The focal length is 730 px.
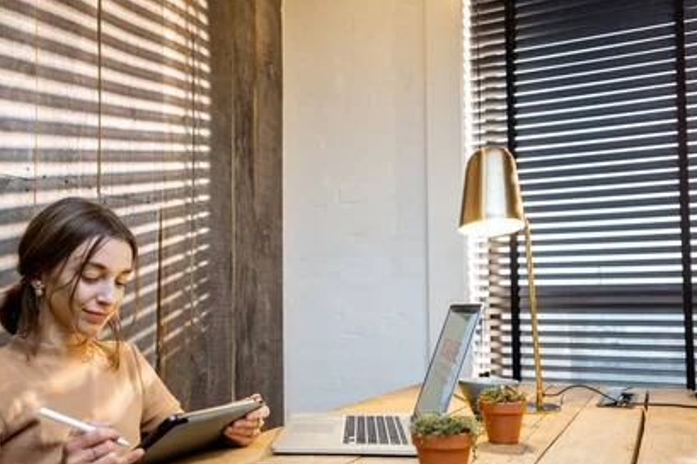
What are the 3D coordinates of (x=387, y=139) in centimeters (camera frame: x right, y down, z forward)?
(16, -39, 314)

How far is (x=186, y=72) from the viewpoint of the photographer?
2.65 metres

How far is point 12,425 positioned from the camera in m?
1.30

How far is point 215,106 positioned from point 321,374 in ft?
4.05

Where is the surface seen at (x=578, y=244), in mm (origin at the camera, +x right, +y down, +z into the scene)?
(896, 52, 2896)

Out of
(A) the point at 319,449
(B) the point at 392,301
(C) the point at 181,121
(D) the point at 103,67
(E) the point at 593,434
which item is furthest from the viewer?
(B) the point at 392,301

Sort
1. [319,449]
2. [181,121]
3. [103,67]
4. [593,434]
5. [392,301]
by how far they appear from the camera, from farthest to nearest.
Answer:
1. [392,301]
2. [181,121]
3. [103,67]
4. [593,434]
5. [319,449]

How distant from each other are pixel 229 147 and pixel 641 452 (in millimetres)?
1992

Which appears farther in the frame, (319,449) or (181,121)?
(181,121)

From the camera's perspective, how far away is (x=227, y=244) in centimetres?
287

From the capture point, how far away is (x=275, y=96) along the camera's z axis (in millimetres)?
3287

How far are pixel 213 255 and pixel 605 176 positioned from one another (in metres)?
1.54

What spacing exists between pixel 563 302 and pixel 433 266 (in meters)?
0.52

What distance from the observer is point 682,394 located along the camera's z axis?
2274 millimetres

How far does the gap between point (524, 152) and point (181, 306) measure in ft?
4.88

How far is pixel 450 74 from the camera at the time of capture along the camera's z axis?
302cm

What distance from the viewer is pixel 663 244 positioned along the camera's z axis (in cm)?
279

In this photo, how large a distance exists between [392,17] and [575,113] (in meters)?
0.87

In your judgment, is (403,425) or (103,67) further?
(103,67)

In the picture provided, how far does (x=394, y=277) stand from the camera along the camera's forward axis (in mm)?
3088

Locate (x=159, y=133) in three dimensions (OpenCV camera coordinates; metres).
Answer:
(-0.64, -0.33, 2.48)

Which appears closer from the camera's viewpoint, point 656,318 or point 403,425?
point 403,425

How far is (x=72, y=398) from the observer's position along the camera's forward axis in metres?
1.42
